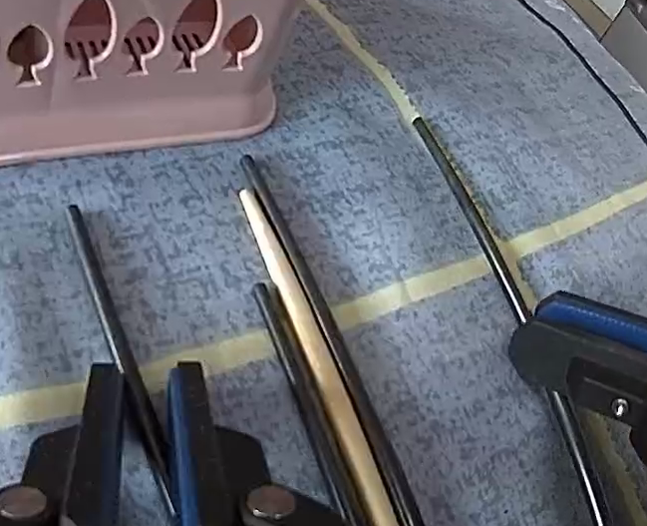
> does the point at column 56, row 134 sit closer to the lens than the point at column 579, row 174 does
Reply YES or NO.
YES.
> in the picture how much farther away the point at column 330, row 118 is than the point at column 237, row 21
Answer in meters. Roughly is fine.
0.05 m.
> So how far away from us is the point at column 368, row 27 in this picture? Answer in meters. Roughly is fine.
0.24 m.
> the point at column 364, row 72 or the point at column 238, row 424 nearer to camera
The point at column 238, row 424.
